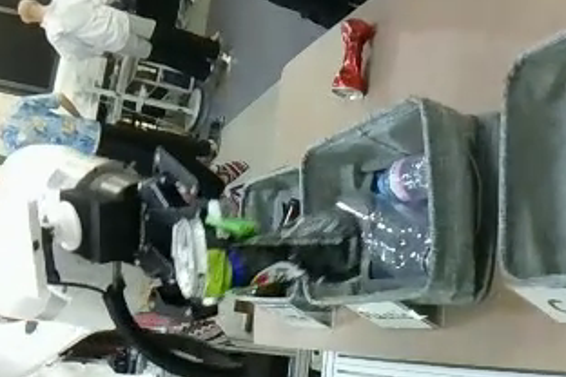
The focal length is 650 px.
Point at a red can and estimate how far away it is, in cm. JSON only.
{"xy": [354, 55], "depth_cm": 101.8}
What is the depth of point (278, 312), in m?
1.085
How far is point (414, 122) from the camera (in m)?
0.741
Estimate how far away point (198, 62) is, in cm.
465.3
